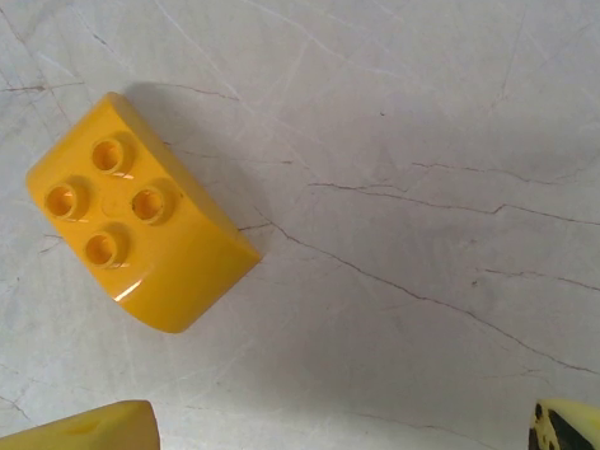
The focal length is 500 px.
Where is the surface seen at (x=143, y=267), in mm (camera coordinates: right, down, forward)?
(-38, 10, 124)

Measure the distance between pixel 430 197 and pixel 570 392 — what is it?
0.06 m

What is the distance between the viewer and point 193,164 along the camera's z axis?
0.14m

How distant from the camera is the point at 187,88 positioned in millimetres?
146

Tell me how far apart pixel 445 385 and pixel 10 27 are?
6.52 inches

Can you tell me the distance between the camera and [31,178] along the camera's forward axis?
13.6 centimetres

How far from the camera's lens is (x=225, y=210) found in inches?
5.56

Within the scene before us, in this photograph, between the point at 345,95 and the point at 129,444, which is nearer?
the point at 129,444

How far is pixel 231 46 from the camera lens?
0.14 m

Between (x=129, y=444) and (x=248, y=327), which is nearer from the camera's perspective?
(x=129, y=444)

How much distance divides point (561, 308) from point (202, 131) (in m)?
0.11

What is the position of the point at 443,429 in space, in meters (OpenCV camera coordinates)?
(0.037, 0.053, 0.125)

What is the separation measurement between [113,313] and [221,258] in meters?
0.04

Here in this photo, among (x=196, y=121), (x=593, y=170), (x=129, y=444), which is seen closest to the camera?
(x=129, y=444)

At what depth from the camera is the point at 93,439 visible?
7.6cm

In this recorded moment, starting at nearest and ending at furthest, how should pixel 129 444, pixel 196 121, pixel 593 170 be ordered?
pixel 129 444 → pixel 593 170 → pixel 196 121

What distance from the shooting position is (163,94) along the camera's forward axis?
5.81 inches

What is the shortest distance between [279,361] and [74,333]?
0.06 metres

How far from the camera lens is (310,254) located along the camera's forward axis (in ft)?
0.44

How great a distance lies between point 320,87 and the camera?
0.453ft

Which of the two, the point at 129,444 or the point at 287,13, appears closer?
the point at 129,444

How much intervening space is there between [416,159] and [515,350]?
55 millimetres

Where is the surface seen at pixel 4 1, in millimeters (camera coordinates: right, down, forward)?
(-90, -68, 161)
